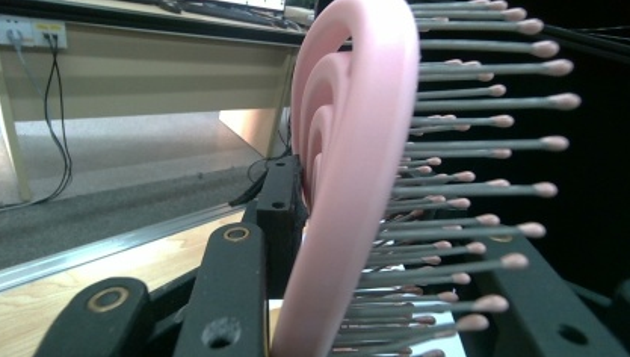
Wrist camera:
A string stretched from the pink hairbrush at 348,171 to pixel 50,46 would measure 55.9 in.
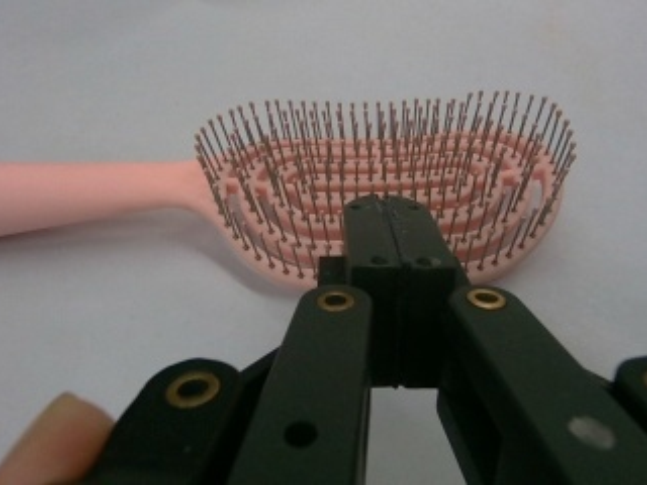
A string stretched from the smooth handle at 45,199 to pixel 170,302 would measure 2.3 in.
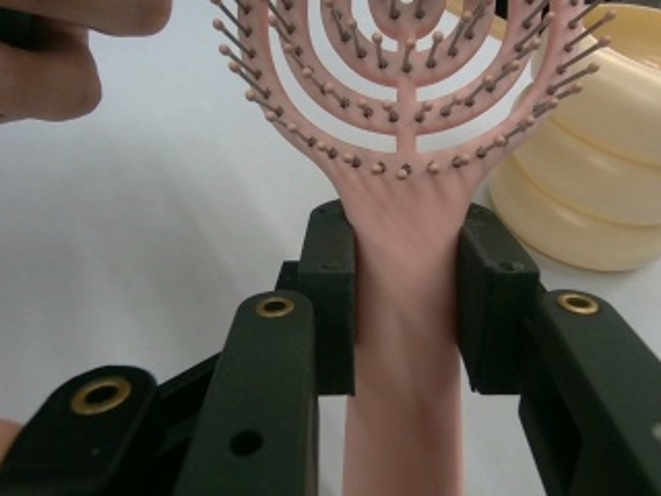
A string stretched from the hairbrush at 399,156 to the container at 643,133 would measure 4.9 in.
